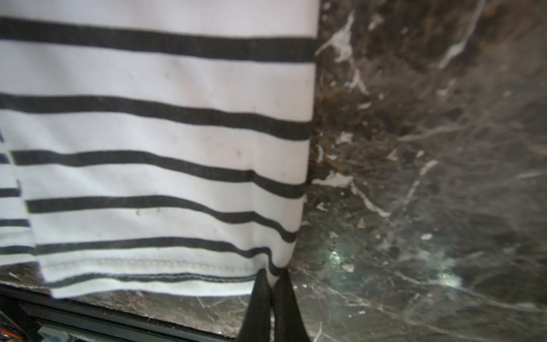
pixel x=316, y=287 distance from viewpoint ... 9.8 cm
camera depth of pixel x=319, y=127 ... 6.2 cm
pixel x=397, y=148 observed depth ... 6.1 cm
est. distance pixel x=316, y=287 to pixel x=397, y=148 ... 7.5 cm
